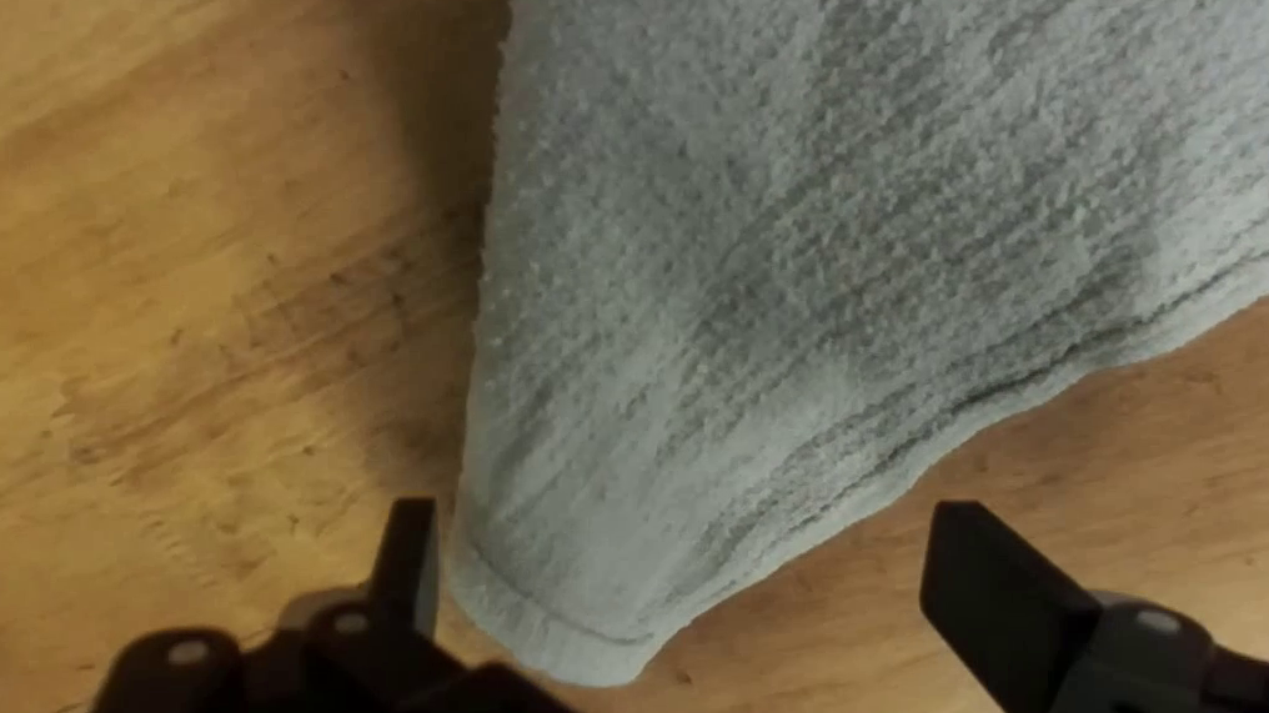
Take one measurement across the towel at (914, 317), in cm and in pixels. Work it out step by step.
Physical size ≈ 13.6 cm
Edges: (478, 317), (1224, 317)
Size in the image = 1224 - 478 = 746 px
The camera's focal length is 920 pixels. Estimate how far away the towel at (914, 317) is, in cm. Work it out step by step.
Distance from the camera = focal length · physical size / size in the image = 920 · 13.6 / 746 = 16.8 cm
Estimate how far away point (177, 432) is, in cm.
19.0
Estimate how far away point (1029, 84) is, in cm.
14.8
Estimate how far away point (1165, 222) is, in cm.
15.7
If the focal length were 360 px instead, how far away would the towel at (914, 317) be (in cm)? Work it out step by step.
Distance from the camera = focal length · physical size / size in the image = 360 · 13.6 / 746 = 6.6 cm
